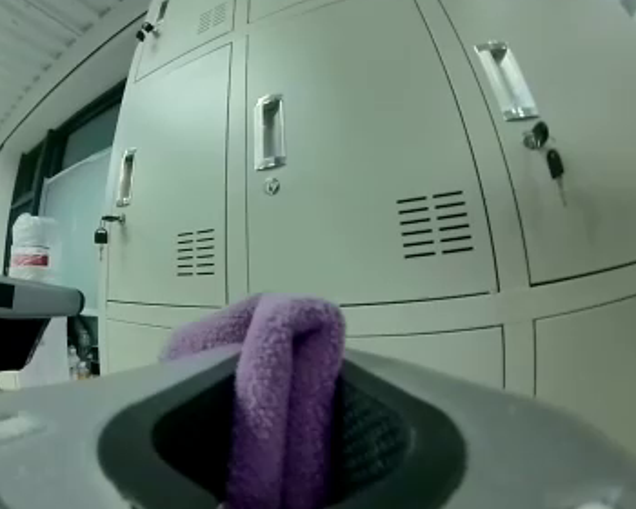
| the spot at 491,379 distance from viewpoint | 9.4 in |
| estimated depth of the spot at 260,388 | 2.9 in |
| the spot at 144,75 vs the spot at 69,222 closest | The spot at 144,75 |
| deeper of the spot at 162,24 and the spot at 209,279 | The spot at 162,24 |
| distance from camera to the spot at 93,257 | 64.0 in |
